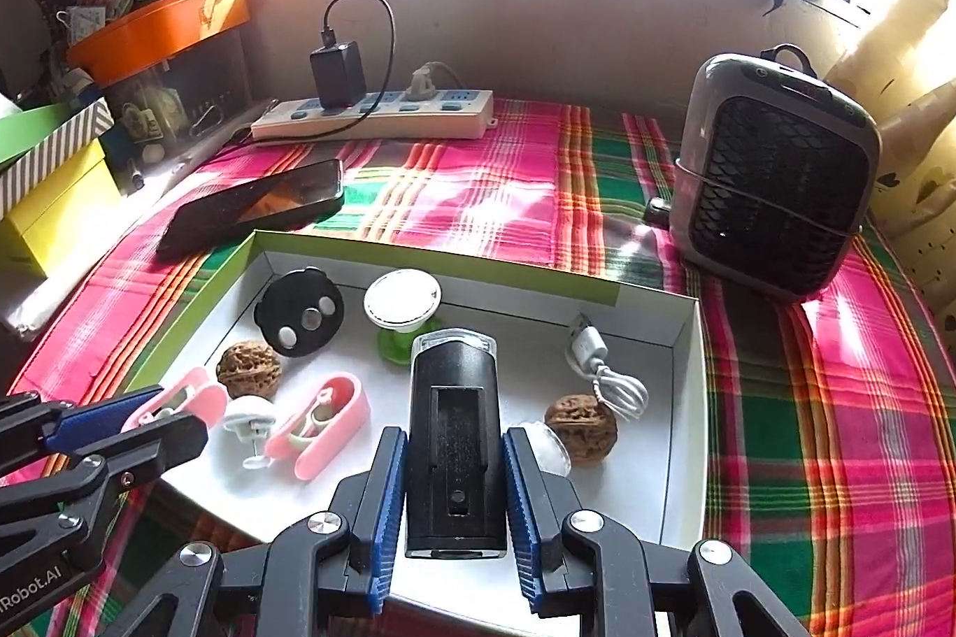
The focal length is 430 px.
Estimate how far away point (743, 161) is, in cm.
17.1
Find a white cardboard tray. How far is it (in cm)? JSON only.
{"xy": [648, 482], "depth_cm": 15.5}
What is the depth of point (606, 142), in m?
0.354
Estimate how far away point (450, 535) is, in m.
0.095
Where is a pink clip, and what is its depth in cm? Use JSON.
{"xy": [338, 410], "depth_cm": 18.2}
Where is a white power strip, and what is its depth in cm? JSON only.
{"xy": [454, 113], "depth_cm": 35.0}
